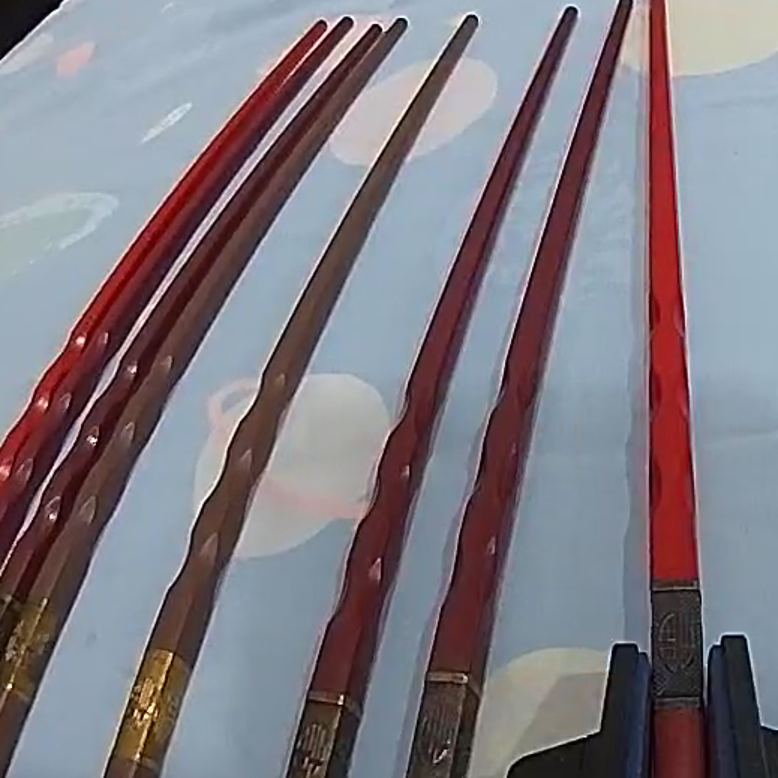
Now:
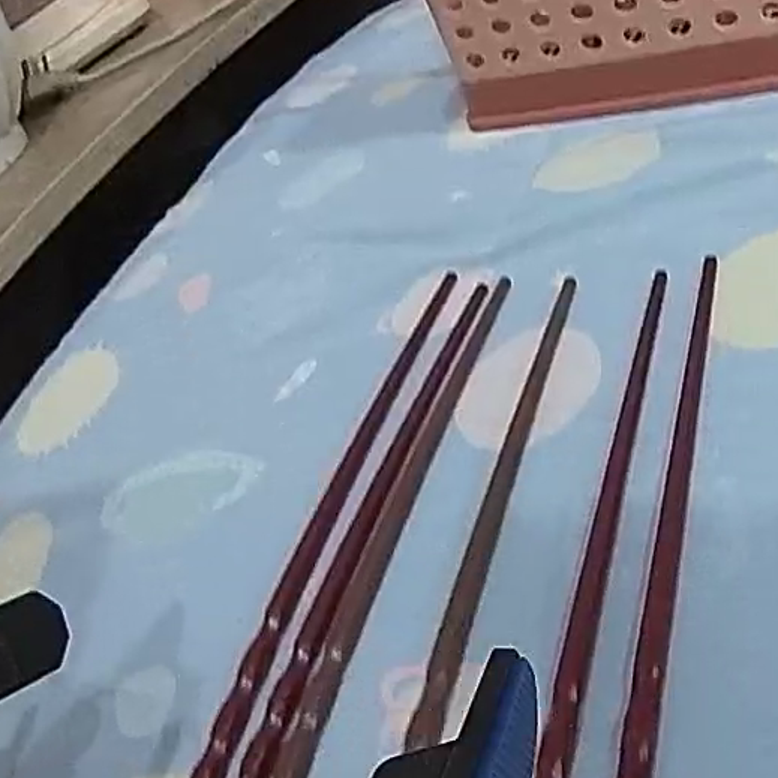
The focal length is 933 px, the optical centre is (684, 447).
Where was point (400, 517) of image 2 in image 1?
[257, 233]
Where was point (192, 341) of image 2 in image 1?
[65, 102]
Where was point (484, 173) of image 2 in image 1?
out of view
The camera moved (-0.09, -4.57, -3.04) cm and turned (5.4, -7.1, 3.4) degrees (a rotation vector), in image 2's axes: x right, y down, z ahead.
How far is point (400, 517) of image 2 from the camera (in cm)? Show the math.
Match in image 1: (257, 233)
Lens distortion: too large to triangulate
Depth ~ 24.9 cm
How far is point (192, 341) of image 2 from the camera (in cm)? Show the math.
Match in image 1: (65, 102)
Lens distortion: too large to triangulate
Depth ~ 34.5 cm
